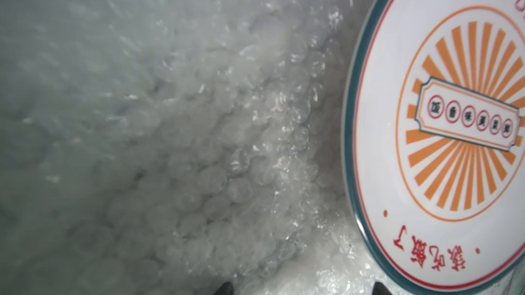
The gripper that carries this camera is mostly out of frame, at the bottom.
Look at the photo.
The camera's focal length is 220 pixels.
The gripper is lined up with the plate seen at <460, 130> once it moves 0.090 metres right and 0.050 metres up.
